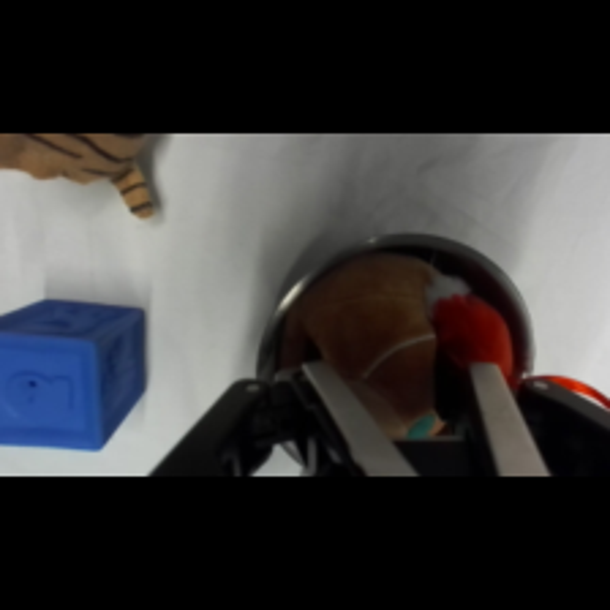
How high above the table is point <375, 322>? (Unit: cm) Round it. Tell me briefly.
Its height is 7 cm.
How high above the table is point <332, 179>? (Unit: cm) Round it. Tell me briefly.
Its height is 0 cm.
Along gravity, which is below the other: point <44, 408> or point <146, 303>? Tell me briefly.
It's point <146, 303>.
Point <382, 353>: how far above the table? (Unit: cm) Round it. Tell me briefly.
Its height is 8 cm.
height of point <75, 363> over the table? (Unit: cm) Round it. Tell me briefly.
It's 5 cm up.
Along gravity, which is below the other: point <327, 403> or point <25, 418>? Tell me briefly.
It's point <25, 418>.
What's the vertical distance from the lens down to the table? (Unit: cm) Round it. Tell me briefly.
The camera is at 18 cm.
